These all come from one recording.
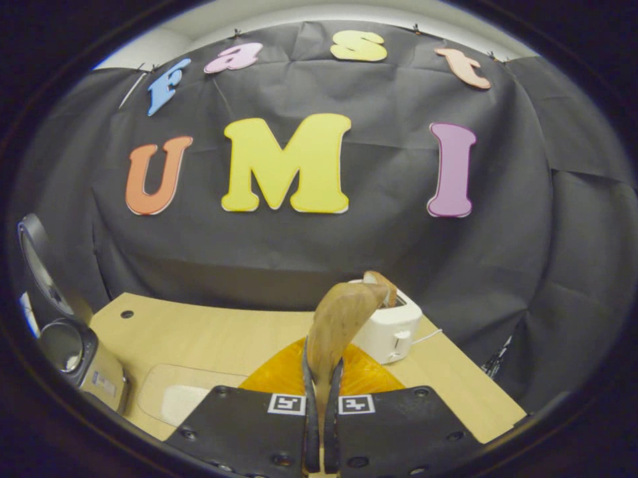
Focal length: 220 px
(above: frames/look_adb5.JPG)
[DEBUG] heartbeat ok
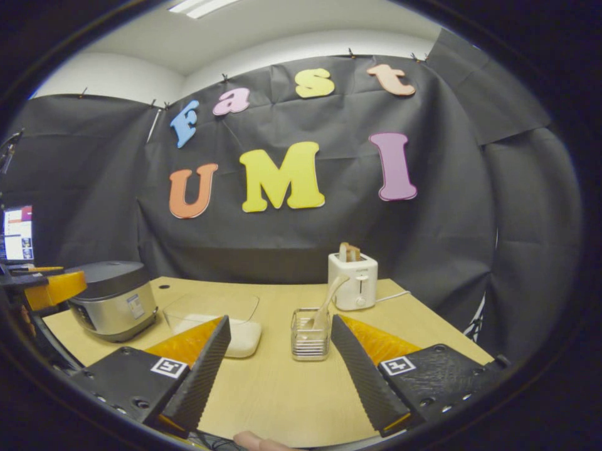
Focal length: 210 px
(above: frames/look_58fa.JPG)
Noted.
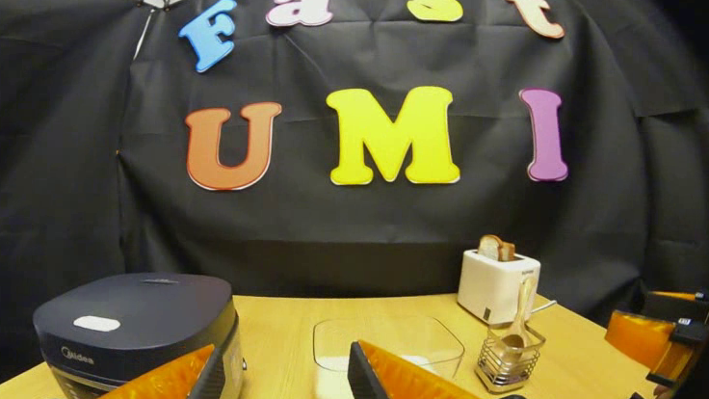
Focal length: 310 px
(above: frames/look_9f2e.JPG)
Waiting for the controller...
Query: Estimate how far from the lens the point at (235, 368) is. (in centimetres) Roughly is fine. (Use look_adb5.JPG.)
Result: 37 centimeters
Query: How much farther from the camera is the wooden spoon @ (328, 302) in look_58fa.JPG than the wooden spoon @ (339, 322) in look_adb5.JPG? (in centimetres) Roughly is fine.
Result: 28 centimeters
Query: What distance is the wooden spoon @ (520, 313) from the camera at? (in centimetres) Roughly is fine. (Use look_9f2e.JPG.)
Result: 39 centimeters
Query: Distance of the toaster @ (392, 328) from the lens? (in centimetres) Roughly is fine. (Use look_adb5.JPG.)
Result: 37 centimeters
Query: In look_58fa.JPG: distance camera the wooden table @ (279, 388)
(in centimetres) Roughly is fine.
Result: 23 centimeters
